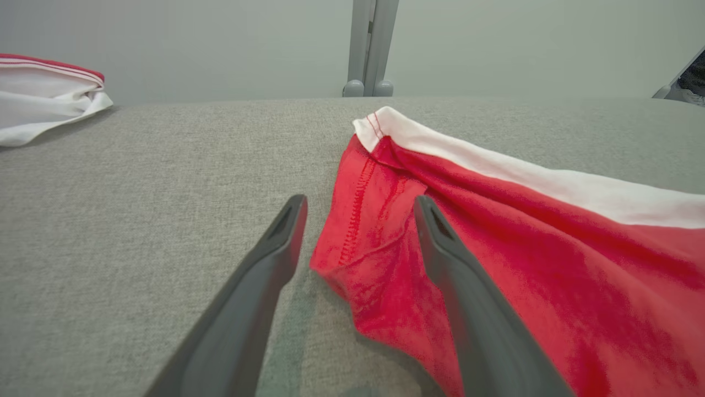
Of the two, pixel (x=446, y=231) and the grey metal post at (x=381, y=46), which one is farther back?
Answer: grey metal post at (x=381, y=46)
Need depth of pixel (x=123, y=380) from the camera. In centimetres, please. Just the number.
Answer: 9.4
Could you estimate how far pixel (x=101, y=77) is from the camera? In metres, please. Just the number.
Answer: 0.223
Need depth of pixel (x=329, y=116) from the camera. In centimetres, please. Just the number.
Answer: 23.2
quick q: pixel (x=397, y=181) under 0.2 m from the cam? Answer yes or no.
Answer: Yes.
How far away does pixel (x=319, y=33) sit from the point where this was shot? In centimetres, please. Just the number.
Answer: 45.2
